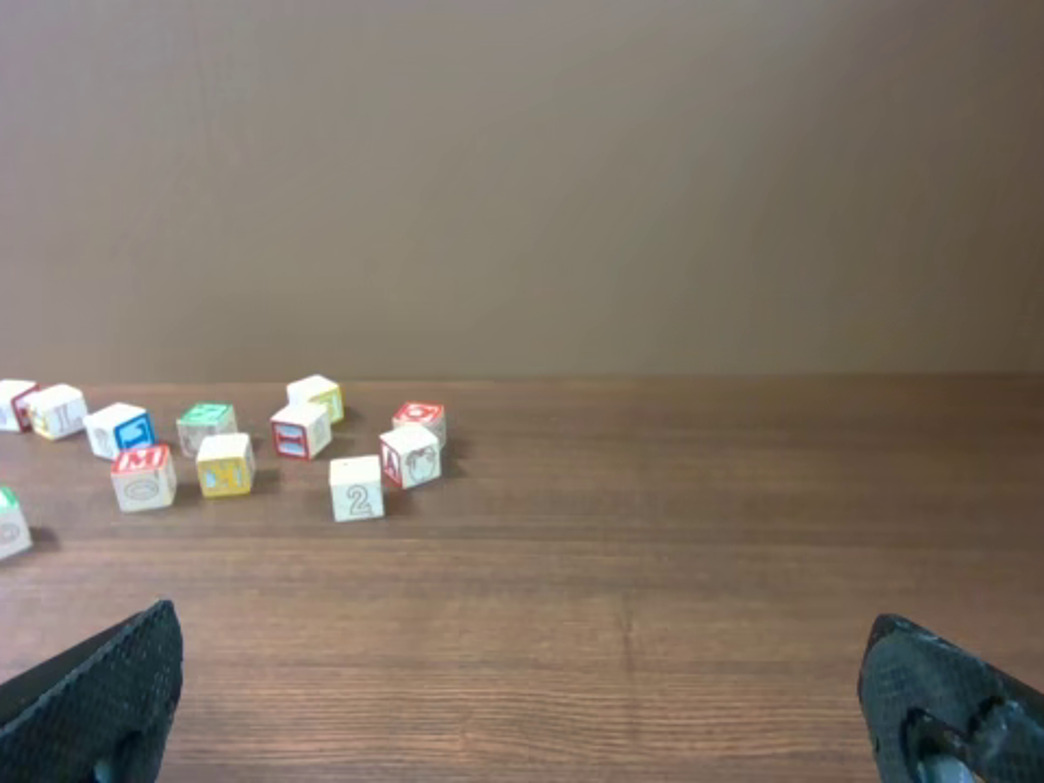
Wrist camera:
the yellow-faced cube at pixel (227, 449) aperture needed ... 4 cm
